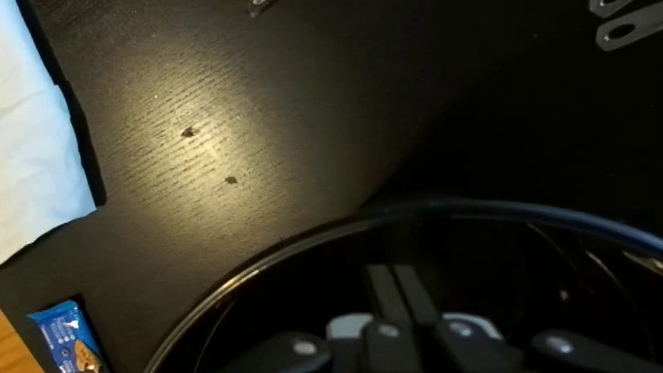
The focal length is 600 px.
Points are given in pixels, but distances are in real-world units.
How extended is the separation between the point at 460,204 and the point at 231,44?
12.35 inches

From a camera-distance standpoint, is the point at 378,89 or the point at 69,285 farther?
the point at 69,285

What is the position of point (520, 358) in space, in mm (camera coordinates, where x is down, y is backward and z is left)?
(35, -124, -38)

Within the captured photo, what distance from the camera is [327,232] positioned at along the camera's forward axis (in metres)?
0.197

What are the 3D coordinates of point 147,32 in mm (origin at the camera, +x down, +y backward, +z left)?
(-119, -464, 143)

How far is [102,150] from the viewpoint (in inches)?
19.31

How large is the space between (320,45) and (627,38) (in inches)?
8.36

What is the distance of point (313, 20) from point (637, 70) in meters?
0.231

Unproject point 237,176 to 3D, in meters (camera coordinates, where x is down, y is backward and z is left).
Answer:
(-0.008, -0.486, 0.077)

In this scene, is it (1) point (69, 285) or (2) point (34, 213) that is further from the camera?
(1) point (69, 285)

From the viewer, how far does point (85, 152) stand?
0.492 m

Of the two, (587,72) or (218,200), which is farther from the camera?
(218,200)

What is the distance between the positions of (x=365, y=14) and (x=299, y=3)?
48mm

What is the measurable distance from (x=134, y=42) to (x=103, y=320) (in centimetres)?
24.8

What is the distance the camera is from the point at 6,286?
524 millimetres

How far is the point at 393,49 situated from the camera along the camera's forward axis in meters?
0.454

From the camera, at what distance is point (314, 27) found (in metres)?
0.453

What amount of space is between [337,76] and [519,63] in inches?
5.12

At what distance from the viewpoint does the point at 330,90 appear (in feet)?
1.522

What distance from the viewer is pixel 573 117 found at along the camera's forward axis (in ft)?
1.502

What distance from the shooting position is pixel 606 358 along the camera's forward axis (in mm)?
118
